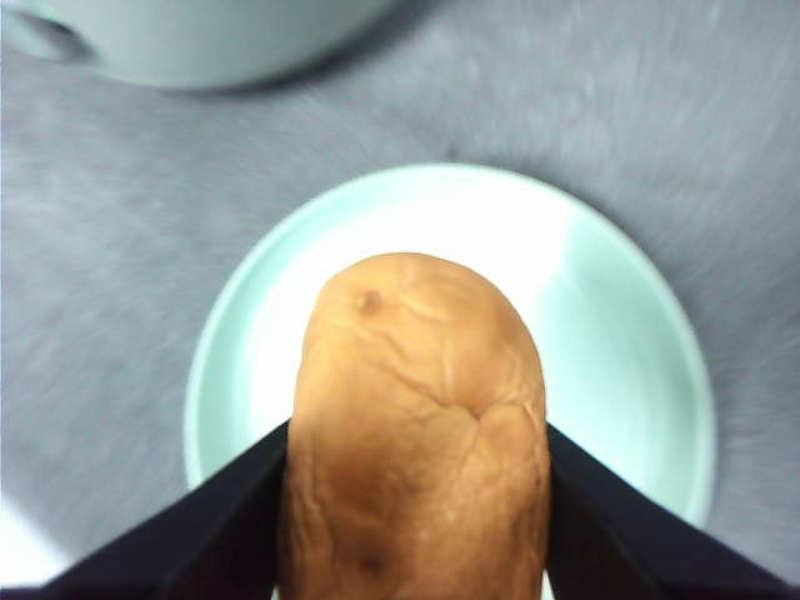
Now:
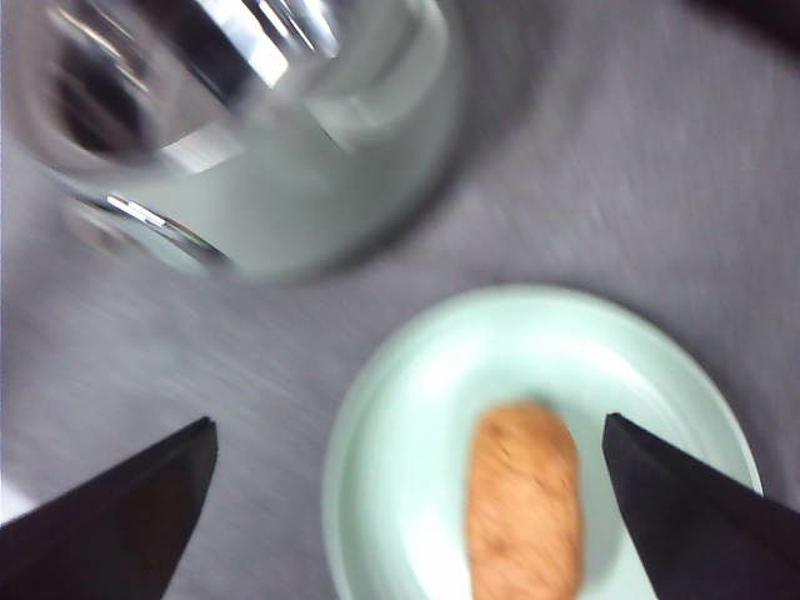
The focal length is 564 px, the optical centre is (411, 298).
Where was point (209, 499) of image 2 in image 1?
[46, 352]
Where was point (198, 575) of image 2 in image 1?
[23, 438]
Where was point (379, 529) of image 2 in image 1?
[254, 420]
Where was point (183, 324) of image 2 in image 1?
[35, 126]
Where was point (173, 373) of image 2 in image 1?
[15, 188]
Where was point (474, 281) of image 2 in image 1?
[423, 144]
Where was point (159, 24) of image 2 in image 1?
out of view
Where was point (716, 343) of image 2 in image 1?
[690, 271]
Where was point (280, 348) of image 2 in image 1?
[161, 181]
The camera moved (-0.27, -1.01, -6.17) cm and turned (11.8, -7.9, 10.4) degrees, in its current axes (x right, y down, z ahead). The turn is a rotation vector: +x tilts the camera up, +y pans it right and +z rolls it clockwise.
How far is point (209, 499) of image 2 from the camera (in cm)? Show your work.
In image 1: (46, 352)
Lens distortion: small
With the camera's turn undone = (46, 352) rotated by (-11.8, 7.9, -10.4) degrees = (158, 522)
Shift in x = 158 − 209 = -51 px
Pixels from centre = 158 − 411 = -253 px
Depth = (focal length × move right − pixels from centre × move ahead) ÷ shift = (564 × (-0.27) − (-253) × (-6.17)) ÷ (-51) = (-152.28 − 1561.01) ÷ (-51) = -1713.29 ÷ (-51) = 33.6 cm
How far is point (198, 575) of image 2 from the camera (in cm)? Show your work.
In image 1: (23, 438)
Lens distortion: small
With the camera's turn undone = (23, 438) rotated by (-11.8, 7.9, -10.4) degrees = (142, 616)
Shift in x = 142 − 198 = -56 px
Pixels from centre = 142 − 411 = -269 px
Depth = (focal length × move right − pixels from centre × move ahead) ÷ shift = (564 × (-0.27) − (-269) × (-6.17)) ÷ (-56) = (-152.28 − 1659.73) ÷ (-56) = -1812.01 ÷ (-56) = 32.4 cm
